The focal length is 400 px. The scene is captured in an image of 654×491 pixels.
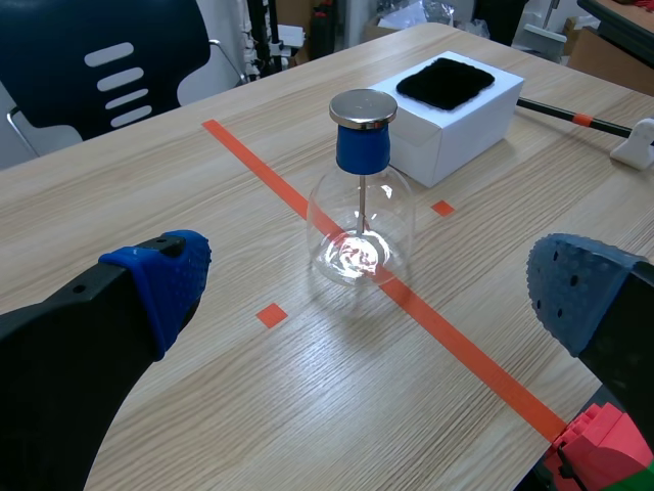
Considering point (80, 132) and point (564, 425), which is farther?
point (80, 132)

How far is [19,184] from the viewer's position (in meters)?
0.469

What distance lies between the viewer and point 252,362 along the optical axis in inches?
12.39

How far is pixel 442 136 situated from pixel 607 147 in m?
0.260

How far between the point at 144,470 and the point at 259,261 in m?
0.190

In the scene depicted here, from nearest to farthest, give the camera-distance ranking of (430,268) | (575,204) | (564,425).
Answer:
(564,425) < (430,268) < (575,204)

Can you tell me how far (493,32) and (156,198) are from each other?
2.526 metres

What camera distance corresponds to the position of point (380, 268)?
332 mm

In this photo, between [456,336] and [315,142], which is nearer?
[456,336]

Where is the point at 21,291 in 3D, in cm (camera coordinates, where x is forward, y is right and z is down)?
(36.4, -28.3, 3.5)

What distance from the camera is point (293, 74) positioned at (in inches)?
25.70

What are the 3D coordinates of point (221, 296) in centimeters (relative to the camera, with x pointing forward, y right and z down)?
(35.8, -9.7, 3.9)

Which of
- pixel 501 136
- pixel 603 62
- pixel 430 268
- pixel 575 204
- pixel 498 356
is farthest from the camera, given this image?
pixel 603 62

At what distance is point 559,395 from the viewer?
0.966 feet

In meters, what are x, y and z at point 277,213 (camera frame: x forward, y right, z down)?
(0.431, -0.057, -0.042)

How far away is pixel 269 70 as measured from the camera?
6.451 feet

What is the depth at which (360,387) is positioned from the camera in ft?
0.987

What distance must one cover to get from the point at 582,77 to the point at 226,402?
707 mm

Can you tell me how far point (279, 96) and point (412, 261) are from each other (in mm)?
363

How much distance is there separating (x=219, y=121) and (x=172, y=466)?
0.441 metres

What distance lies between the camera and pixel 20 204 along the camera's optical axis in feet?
1.465

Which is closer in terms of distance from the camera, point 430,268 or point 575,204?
point 430,268

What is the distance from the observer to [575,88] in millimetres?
610
